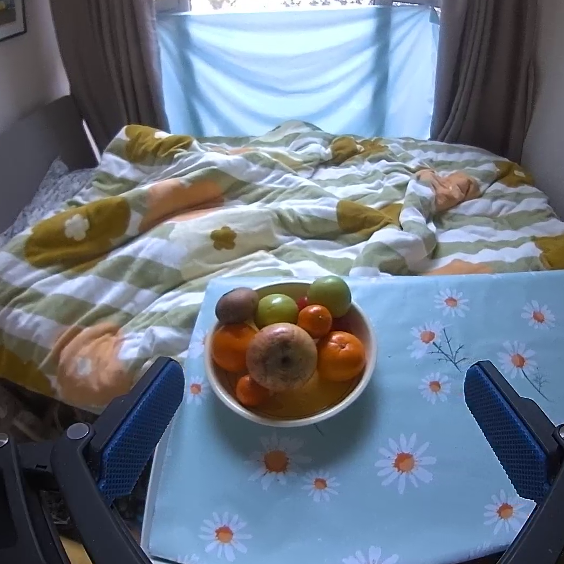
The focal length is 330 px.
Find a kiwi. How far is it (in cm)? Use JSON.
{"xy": [236, 306], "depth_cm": 36.1}
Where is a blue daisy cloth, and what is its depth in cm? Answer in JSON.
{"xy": [398, 487], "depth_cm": 27.7}
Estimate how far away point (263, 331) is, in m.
0.320
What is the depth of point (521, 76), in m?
1.108
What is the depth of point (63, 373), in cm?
55.9
